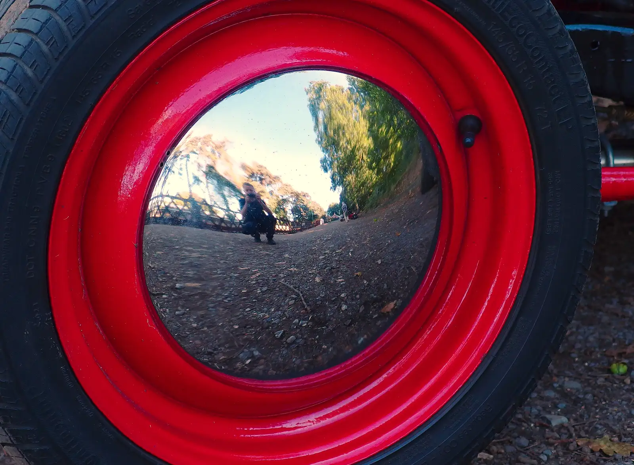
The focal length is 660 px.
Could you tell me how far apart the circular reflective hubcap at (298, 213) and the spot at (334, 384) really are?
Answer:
~15.6 cm.
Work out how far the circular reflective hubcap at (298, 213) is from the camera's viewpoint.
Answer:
~48.1 cm.
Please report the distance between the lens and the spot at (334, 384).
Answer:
~54.5 cm.
